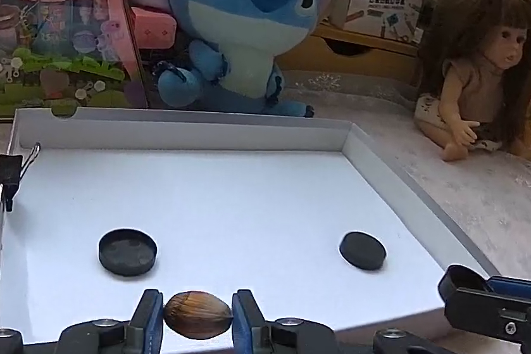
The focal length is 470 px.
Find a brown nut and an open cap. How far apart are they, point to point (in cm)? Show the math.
Brown nut: at (198, 324), depth ≈ 14.6 cm
Open cap: at (128, 252), depth ≈ 26.7 cm
Offset across the image ≈ 4.1 cm
Depth offset = 26.7 − 14.6 = 12.1 cm
Straight-line distance = √(offset across the image² + depth offset²) = √(4.1² + 12.1²) = 12.8 cm
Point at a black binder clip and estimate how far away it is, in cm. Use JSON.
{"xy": [8, 170], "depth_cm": 26.6}
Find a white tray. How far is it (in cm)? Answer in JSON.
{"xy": [394, 175], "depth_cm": 37.9}
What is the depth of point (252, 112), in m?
0.444
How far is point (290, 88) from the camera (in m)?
0.536
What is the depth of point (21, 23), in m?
0.368
